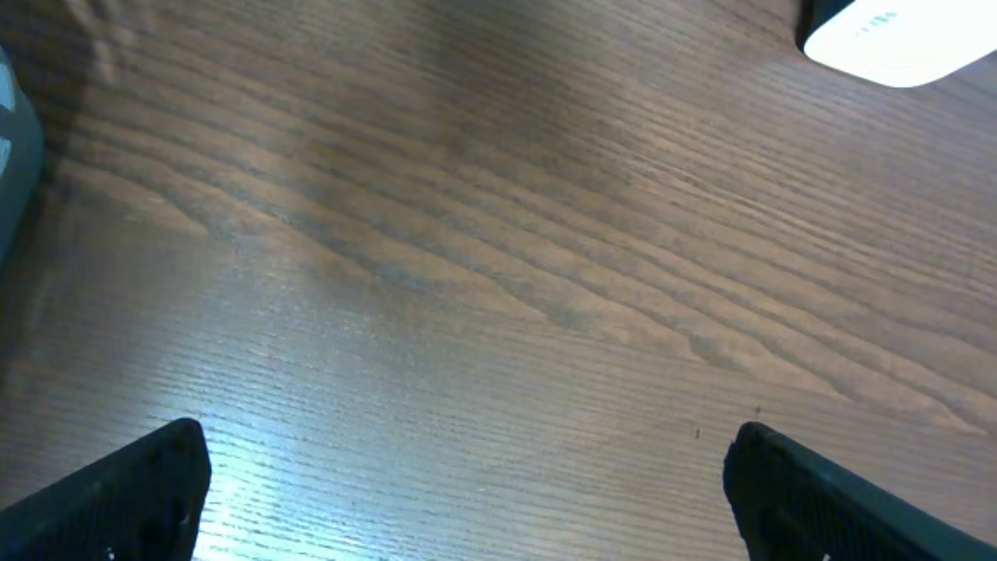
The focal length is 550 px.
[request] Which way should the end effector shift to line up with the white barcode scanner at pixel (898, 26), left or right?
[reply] I'm going with right.
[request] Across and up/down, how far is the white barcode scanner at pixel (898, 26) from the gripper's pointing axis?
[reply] Move 22.4 centimetres to the right and 5.8 centimetres up.
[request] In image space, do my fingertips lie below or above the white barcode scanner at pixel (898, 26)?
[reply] The fingertips appear below the white barcode scanner at pixel (898, 26) in the photo.
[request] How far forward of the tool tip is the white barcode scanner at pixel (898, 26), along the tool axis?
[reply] The white barcode scanner at pixel (898, 26): 23.3 centimetres.
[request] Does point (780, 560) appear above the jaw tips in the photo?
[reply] No.
